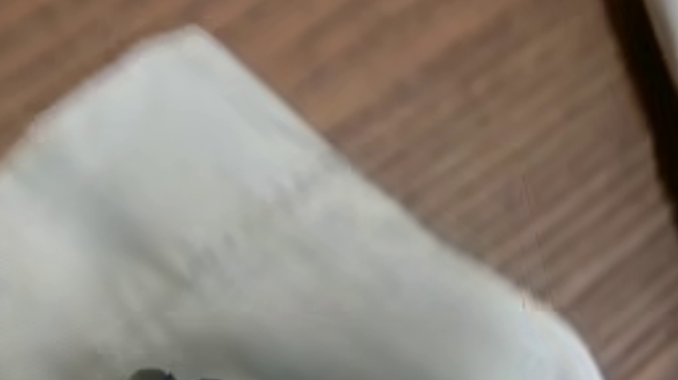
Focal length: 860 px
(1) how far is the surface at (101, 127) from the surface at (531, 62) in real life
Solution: 6.8 cm.
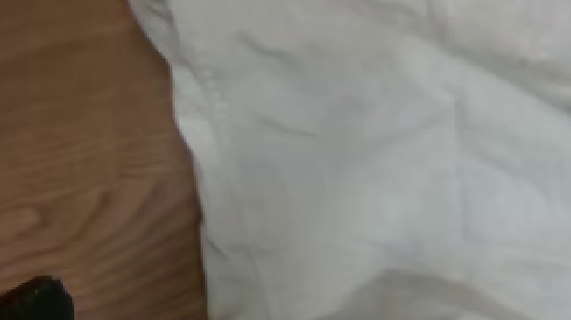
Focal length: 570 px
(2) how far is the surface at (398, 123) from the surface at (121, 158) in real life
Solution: 15.6 cm.
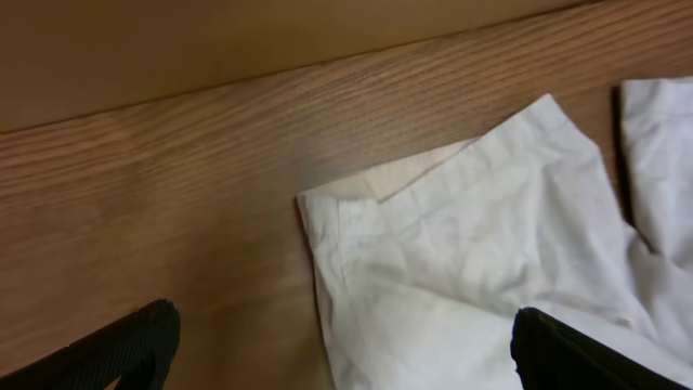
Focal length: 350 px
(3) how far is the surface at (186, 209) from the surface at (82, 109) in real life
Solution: 10.6 cm.
